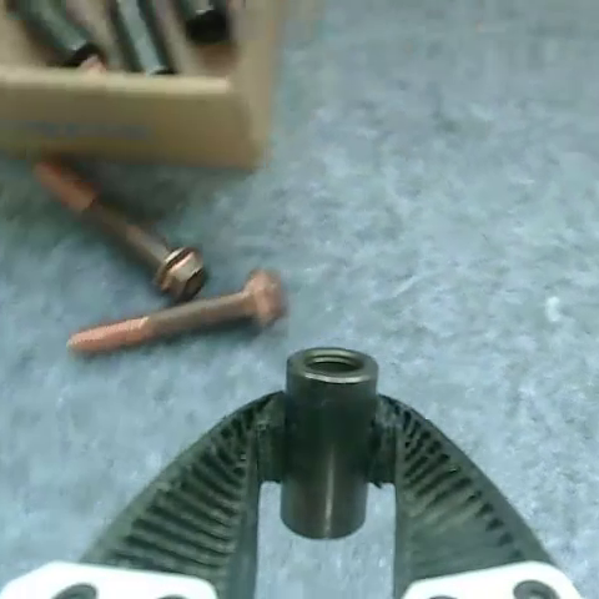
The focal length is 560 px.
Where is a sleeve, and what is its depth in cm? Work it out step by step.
Pixel: (325, 481)
Endpoints: (323, 537), (334, 348)
Size in the image = sqrt((334 - 323)^2 + (537 - 348)^2) = 189 px
Physical size ≈ 3.7 cm
Distance = focal length * physical size / size in the image = 560 * 3.7 / 189 = 11.0 cm
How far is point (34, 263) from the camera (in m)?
0.204
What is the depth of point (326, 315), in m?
0.201
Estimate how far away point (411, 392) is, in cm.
19.7
